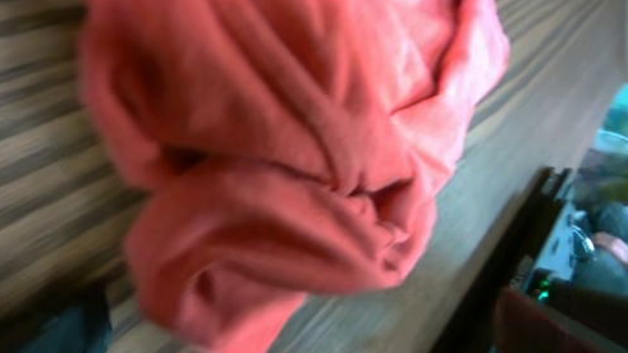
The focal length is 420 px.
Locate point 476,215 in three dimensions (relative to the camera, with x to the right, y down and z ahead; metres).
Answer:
(0.100, 0.024, 0.260)

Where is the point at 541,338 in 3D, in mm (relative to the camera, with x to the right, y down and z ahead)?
(43, 30, 79)

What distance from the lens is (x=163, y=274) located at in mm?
98

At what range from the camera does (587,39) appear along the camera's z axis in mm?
430

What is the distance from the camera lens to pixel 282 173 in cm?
10.4

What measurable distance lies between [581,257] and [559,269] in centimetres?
5.4

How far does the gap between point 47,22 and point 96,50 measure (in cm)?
1.1

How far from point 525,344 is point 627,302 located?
0.630ft

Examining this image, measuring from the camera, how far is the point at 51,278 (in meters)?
0.09

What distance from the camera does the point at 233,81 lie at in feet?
0.31

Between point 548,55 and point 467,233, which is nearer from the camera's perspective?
point 467,233

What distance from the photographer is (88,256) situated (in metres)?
0.10

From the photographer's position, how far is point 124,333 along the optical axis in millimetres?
105

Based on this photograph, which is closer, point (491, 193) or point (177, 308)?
point (177, 308)

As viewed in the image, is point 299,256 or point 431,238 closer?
point 299,256

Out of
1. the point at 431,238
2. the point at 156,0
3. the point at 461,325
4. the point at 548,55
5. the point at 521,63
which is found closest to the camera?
the point at 156,0

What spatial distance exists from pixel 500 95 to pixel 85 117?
251mm

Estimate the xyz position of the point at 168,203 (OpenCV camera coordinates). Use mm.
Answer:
(-35, 6, 98)

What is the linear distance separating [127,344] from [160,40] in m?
0.08

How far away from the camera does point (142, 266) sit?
98 millimetres

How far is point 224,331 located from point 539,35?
32.4 cm

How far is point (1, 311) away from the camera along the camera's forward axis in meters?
0.09

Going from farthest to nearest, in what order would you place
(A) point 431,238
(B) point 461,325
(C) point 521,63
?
(C) point 521,63
(B) point 461,325
(A) point 431,238
